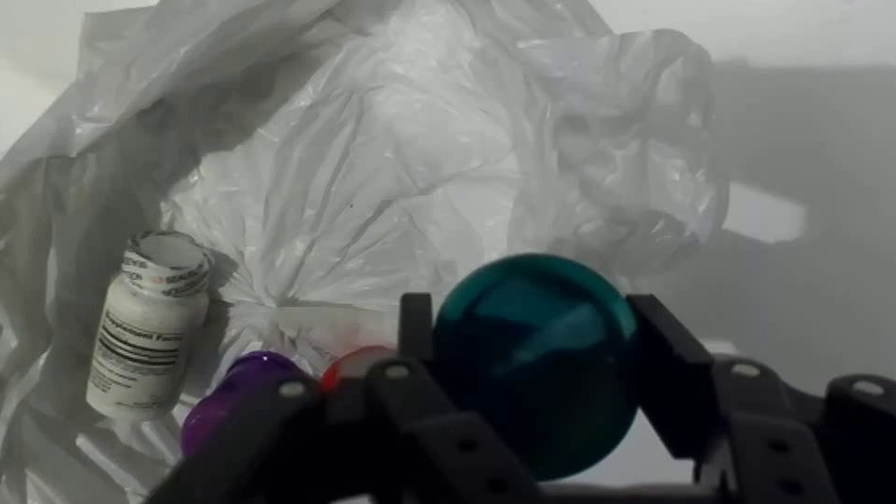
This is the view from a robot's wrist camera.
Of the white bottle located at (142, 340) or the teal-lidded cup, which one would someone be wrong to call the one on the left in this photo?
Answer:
The teal-lidded cup
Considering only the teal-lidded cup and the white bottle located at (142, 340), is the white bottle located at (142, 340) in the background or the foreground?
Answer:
The background
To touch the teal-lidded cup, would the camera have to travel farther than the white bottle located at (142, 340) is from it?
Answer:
No
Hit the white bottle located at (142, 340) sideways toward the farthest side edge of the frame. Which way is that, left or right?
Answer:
Right
